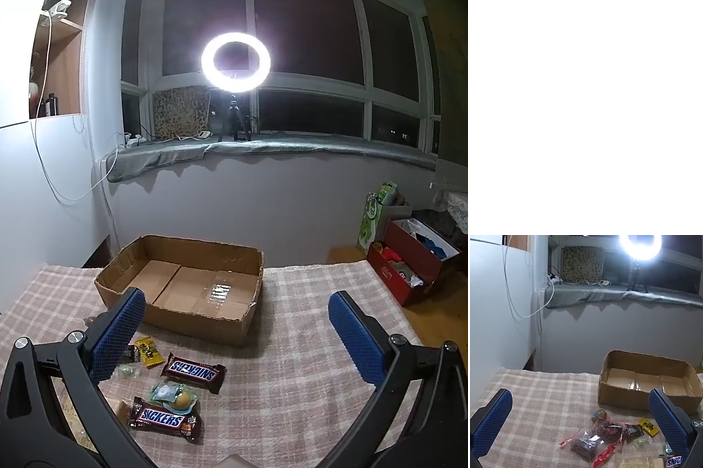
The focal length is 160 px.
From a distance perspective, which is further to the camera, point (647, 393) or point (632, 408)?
point (632, 408)

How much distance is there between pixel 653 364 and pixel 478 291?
0.531 m

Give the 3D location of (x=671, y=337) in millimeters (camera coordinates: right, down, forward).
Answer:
(508, -79, 867)

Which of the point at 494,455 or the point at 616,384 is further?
the point at 616,384

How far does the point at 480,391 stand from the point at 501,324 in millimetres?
233

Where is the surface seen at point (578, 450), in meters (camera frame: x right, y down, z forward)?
(-0.012, 0.173, 0.244)

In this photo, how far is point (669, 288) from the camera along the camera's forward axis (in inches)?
56.86

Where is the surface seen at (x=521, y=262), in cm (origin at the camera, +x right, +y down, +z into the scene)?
(-27.1, -37.1, 56.7)

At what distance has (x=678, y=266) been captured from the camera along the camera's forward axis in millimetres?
1335

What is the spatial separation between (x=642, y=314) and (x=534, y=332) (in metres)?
0.589

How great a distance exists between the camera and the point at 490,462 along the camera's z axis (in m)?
0.200

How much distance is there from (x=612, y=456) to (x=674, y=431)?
227 mm

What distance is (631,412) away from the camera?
346 millimetres

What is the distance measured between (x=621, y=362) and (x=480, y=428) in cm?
45.3

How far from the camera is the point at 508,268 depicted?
46.2 centimetres

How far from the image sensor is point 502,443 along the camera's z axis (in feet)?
0.799

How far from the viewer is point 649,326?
84.0cm

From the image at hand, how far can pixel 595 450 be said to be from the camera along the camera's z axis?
0.240m

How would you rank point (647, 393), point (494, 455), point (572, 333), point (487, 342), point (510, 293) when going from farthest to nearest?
point (572, 333)
point (510, 293)
point (487, 342)
point (647, 393)
point (494, 455)

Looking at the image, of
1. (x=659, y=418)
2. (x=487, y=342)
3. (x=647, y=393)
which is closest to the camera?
(x=659, y=418)

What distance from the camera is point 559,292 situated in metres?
0.761

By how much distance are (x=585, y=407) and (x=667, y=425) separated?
0.296 meters

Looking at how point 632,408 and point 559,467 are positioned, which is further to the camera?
point 632,408
